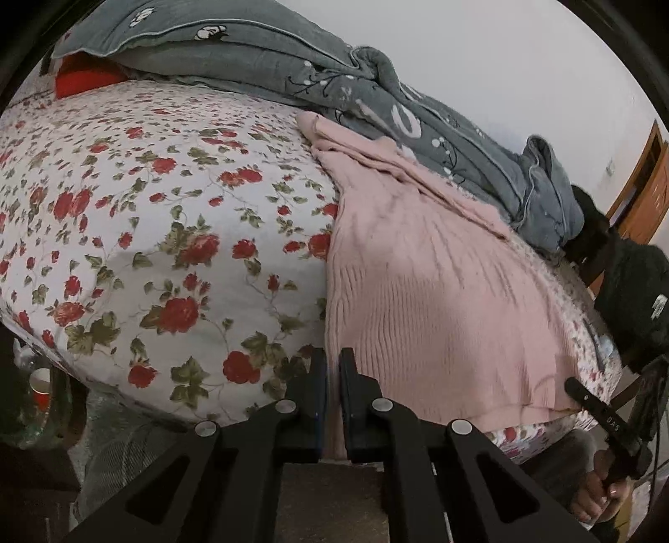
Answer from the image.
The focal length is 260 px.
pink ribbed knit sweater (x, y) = (418,272)
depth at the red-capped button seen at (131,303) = not visible
